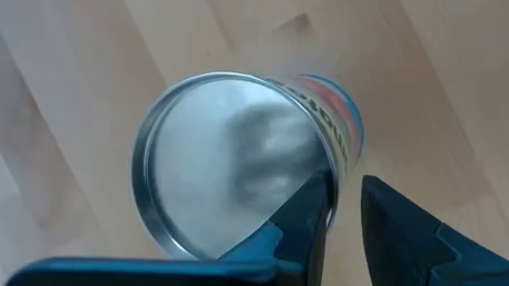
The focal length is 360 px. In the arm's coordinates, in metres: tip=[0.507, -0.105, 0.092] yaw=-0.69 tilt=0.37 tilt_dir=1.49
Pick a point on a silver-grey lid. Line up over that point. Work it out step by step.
Silver-grey lid: pixel (229, 150)
Going straight down, the gripper lands at: (363, 156)
Error right in the image ~ -0.038 m
Error up in the image ~ 0.011 m
Image right, in the arm's axes = (cos(yaw), sin(yaw)) = (cos(-0.69), sin(-0.69)) = (0.771, -0.637)
Image up, in the arm's axes = (-sin(yaw), cos(yaw)) = (0.637, 0.771)
Move = error right * image right + error up * image up = -0.038 * (0.771, -0.637) + 0.011 * (0.637, 0.771) = (-0.022, 0.033) m
New position = tip + move = (0.507, -0.105) + (-0.022, 0.033) = (0.485, -0.072) m
Distance to move = sqrt((-0.022)**2 + 0.033**2) = 0.040 m
Lined up before the move (within 0.02 m)? 0.040 >= 0.02, so no
